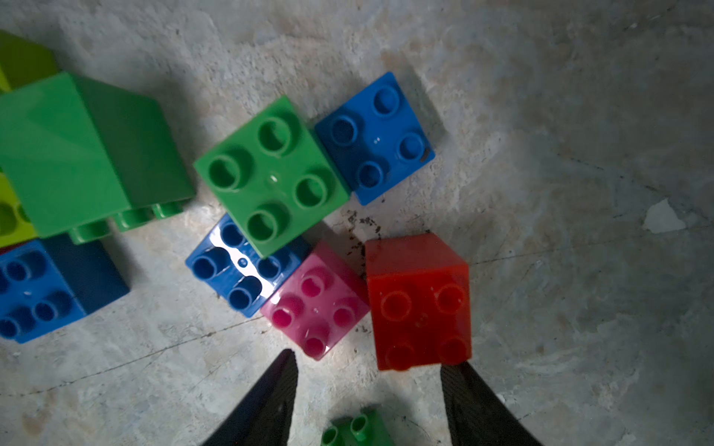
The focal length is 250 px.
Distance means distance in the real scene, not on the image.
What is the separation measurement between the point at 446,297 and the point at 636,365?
0.460 ft

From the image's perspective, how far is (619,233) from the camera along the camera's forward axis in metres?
0.116

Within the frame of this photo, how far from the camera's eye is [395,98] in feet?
0.261

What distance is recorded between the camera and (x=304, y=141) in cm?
6.6

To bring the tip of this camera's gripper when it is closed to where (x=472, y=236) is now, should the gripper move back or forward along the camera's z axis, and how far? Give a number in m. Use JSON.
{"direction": "forward", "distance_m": 0.018}

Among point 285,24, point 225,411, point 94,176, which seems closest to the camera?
point 94,176

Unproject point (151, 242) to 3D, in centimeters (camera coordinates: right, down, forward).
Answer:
(-9.1, 0.9, 10.8)

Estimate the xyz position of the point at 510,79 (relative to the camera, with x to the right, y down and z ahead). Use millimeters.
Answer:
(59, -53, 101)

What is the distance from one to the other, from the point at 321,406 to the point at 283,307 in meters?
0.071

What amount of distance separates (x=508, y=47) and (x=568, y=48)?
0.080ft

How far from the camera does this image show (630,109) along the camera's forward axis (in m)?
0.105

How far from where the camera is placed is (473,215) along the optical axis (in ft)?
0.367

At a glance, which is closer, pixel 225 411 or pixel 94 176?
pixel 94 176

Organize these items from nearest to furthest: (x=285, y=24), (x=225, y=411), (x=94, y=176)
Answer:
(x=94, y=176)
(x=285, y=24)
(x=225, y=411)

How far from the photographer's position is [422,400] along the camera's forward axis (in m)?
0.130

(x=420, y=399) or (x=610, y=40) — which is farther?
(x=420, y=399)

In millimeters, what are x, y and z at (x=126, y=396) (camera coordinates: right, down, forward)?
(-116, 80, 122)

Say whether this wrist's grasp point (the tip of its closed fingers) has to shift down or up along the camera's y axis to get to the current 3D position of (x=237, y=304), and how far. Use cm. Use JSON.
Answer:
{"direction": "up", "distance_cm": 2.2}

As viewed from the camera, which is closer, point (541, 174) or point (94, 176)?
point (94, 176)

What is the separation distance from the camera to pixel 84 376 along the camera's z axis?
118mm

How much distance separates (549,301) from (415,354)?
0.087 m

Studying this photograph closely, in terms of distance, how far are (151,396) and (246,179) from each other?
13.0 cm

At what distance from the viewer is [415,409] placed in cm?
13.1

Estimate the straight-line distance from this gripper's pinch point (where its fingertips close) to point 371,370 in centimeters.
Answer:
3.6

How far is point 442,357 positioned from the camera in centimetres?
7.5

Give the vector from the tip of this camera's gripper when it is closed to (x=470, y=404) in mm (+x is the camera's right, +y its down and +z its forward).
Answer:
(30, -2, -25)

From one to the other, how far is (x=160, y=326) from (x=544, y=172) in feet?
0.607
